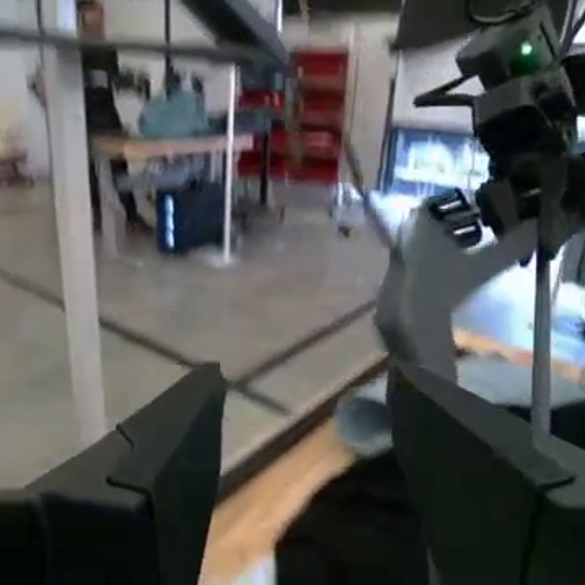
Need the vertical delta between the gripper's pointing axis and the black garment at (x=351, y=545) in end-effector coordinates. down 325 millimetres
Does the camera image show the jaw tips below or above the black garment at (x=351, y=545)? above
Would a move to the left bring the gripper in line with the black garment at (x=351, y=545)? no
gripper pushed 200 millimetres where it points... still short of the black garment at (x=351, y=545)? yes
